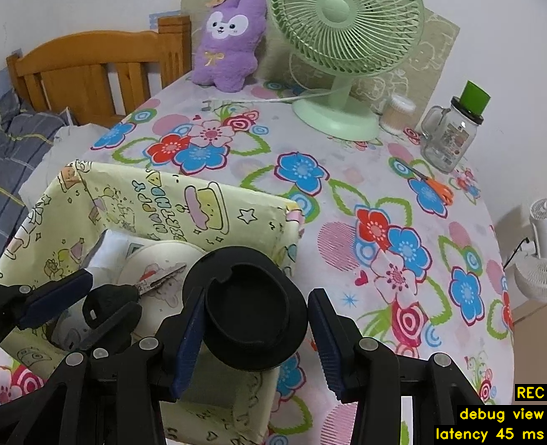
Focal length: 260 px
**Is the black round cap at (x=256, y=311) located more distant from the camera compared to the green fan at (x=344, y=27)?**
Nope.

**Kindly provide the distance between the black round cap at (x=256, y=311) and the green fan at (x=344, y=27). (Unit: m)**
Somewhere around 0.325 m.

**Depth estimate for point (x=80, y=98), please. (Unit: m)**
Maybe 0.608 m.

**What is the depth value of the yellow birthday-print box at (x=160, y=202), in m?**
Roughly 0.181 m.

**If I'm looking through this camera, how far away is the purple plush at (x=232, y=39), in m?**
Close to 0.386 m.

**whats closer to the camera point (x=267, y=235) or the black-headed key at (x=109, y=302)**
It's the black-headed key at (x=109, y=302).

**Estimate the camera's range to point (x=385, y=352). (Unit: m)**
The camera is 0.070 m from point (x=385, y=352).

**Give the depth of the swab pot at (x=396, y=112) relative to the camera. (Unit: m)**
I'd estimate 0.432 m.

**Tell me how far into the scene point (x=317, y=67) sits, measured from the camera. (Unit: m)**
I'd estimate 0.330 m.

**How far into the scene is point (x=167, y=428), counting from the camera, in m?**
Estimated at 0.078 m.

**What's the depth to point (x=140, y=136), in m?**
About 0.341 m.

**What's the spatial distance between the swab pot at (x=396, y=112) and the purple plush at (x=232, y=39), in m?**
It comes to 0.342 m.

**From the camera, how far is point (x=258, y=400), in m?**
Its depth is about 0.096 m.

